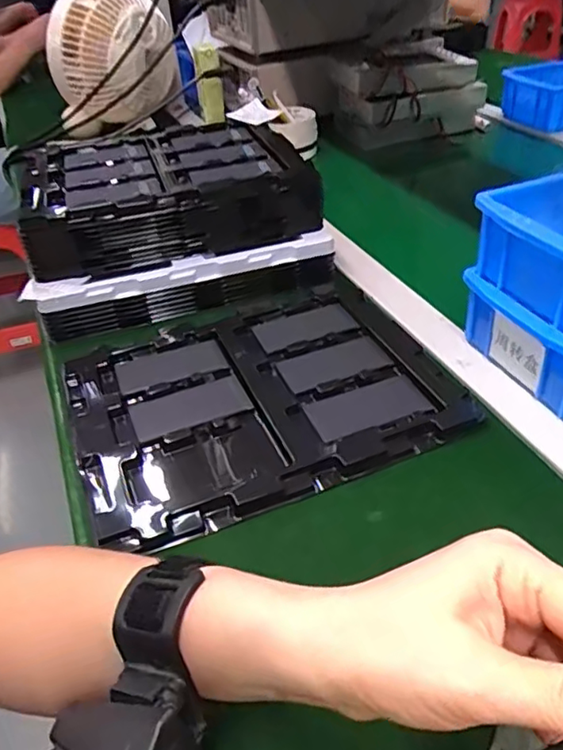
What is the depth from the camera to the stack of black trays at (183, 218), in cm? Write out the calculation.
Edges: (23, 246), (323, 186)
Real size across the view ≈ 31.6 cm
Apparent size = √((323 − 23)² + (246 − 186)²) = 306 px
Focal length ≈ 590 px
Depth = focal length × real size ÷ apparent size = 590 × 31.6 ÷ 306 = 60.9 cm
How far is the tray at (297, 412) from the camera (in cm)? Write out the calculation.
Edges: (88, 518), (466, 391)
Real size across the view ≈ 31.6 cm
Apparent size = √((466 − 88)² + (518 − 391)²) = 399 px
Depth = focal length × real size ÷ apparent size = 590 × 31.6 ÷ 399 = 46.7 cm
